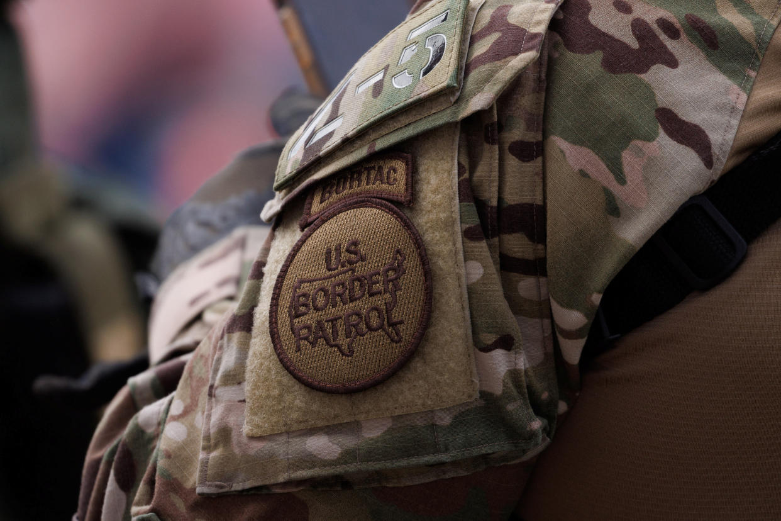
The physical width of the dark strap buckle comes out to 4.3 cm.
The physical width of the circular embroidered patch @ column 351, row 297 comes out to 9.4 cm.
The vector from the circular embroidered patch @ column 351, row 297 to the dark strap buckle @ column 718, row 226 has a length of 17.4 cm.
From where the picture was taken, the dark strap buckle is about 42.5 cm away.
